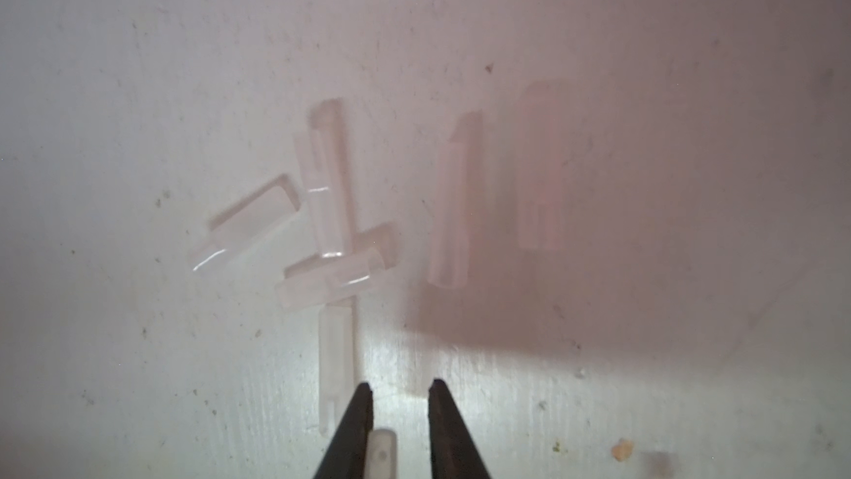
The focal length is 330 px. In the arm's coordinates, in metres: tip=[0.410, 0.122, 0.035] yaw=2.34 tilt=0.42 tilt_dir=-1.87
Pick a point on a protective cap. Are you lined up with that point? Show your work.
Protective cap: at (382, 458)
Spot straight below the gripper: (420, 356)
Gap right in the picture ≈ 0.000 m
Gap up in the picture ≈ 0.004 m
Picture right, in the arm's axes = (cos(yaw), sin(yaw)) = (cos(2.34), sin(2.34)) = (-0.696, 0.718)
Picture up, in the arm's axes = (-sin(yaw), cos(yaw)) = (-0.718, -0.696)
Move = gap right × picture right + gap up × picture up = 0.000 × (-0.696, 0.718) + 0.004 × (-0.718, -0.696) = (-0.003, -0.003) m
Goal = tip + move = (0.410, 0.122) + (-0.003, -0.003) = (0.407, 0.119) m
Distance to move = √((-0.003)² + (-0.003)²) = 0.004 m
Lined up (within 0.02 m)? 0.004 < 0.02, so yes
